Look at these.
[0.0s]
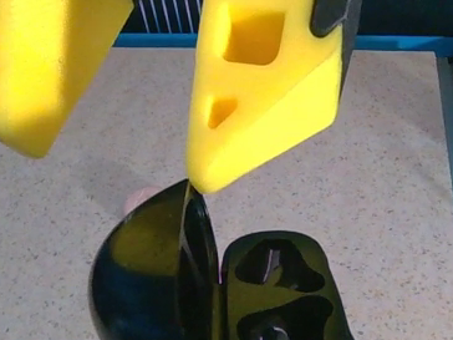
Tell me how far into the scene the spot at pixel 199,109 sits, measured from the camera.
~8.8 centimeters

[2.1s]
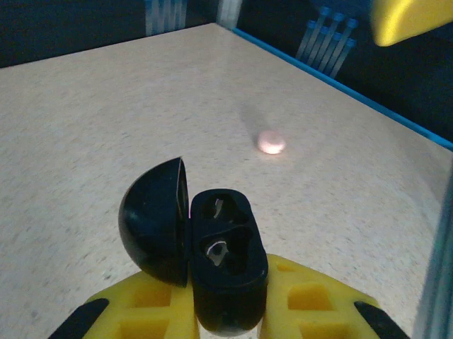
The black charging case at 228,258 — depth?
~7.8 centimeters

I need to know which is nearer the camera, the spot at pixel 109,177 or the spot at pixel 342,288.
the spot at pixel 342,288

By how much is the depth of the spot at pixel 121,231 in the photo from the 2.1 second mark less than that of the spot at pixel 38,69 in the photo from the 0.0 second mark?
4.0 centimeters

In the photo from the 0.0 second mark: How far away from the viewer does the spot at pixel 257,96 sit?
~8.5 centimeters

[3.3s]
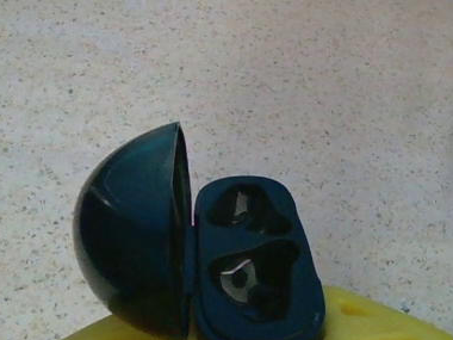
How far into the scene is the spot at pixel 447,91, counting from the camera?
~46.7 centimeters

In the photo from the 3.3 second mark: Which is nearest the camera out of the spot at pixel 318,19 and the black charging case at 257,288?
the black charging case at 257,288

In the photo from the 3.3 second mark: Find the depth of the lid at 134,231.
~6.5 centimeters

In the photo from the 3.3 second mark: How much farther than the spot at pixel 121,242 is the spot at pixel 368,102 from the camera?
~36.7 centimeters

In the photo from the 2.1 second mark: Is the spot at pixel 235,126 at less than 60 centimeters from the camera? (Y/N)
Y

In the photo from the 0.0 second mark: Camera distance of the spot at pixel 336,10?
~8.1 centimeters

